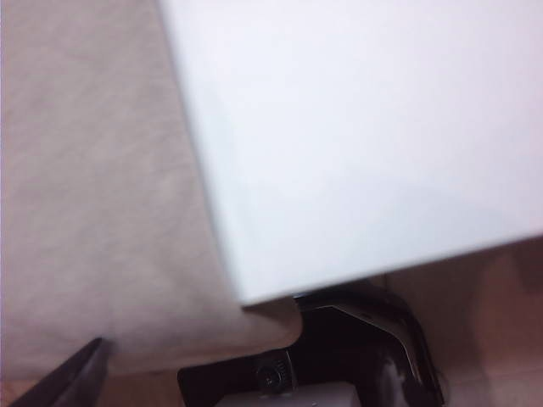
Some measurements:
Query: what's the side-to-side gap from the fingers to the hanging shirt cloth at (93, 195)
I need it in centimetres.
Result: left: 4.0
Query: If the gripper moves 1 centimetre in the direction it points, is it still short of the hanging shirt cloth at (93, 195), or not?
Result: yep
Query: Identify whether the end effector should move up or down in the wrist image to point at the hanging shirt cloth at (93, 195).
Result: up
